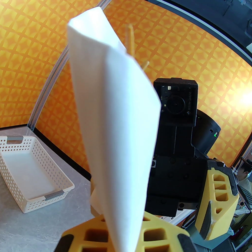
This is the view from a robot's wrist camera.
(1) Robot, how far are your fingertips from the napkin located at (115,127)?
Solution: 2.8 inches.
